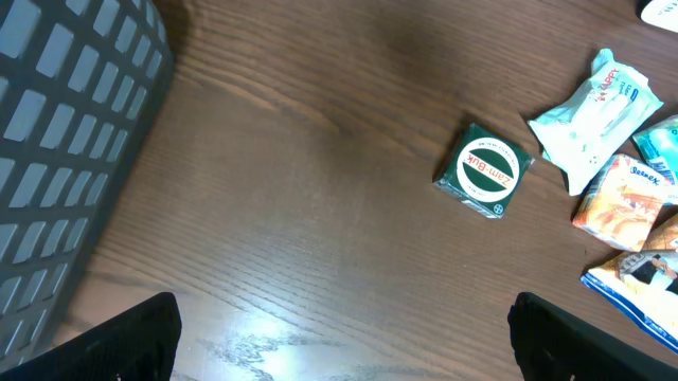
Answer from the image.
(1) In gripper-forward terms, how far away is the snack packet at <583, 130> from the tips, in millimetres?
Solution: 218
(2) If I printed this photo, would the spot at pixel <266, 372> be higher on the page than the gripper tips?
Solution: no
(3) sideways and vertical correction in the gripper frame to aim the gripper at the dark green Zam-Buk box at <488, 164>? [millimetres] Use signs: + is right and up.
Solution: [129, -38]
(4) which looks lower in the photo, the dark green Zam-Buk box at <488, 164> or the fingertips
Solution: the fingertips
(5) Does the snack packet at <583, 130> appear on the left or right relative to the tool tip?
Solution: right
